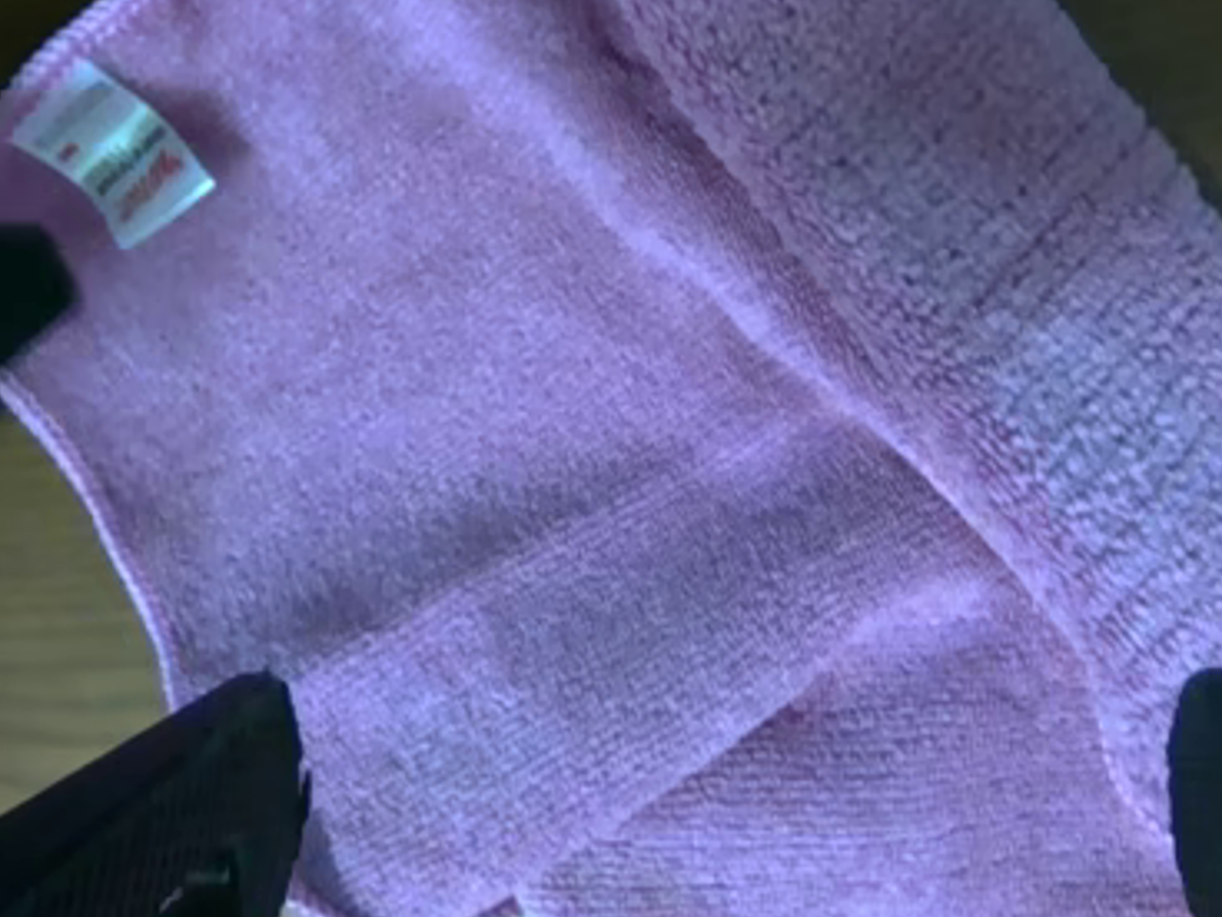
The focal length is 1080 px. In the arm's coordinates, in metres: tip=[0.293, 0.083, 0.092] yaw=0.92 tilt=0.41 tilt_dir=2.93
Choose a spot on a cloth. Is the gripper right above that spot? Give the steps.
Cloth: pixel (705, 407)
Spot straight below the gripper: (820, 535)
Error right in the image ≈ -0.022 m
Error up in the image ≈ 0.021 m
Image right, in the arm's axes = (cos(yaw), sin(yaw)) = (cos(0.92), sin(0.92)) = (0.606, 0.796)
Image up, in the arm's axes = (-sin(yaw), cos(yaw)) = (-0.796, 0.606)
Move = error right · image right + error up · image up = -0.022 · (0.606, 0.796) + 0.021 · (-0.796, 0.606) = (-0.030, -0.005) m
Target = tip + move = (0.293, 0.083) + (-0.030, -0.005) = (0.263, 0.078) m
Length of the move = √((-0.030)² + (-0.005)²) = 0.030 m
Lined up (within 0.02 m)? 0.030 ≥ 0.02, so no
